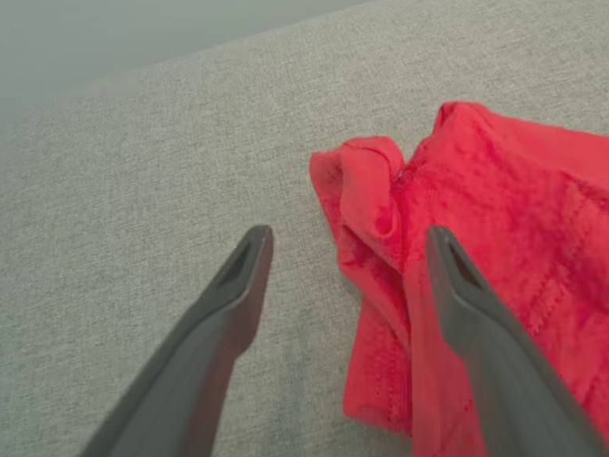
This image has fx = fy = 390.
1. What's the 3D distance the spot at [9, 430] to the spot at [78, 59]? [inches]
About 20.3 inches apart.
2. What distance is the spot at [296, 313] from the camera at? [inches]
The camera is 6.6 inches from the spot at [296, 313].
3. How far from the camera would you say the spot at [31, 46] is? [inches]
Roughly 19.9 inches.
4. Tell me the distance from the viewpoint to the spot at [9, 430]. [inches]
Roughly 6.8 inches.
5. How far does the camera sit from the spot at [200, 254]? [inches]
Depth: 7.4 inches.
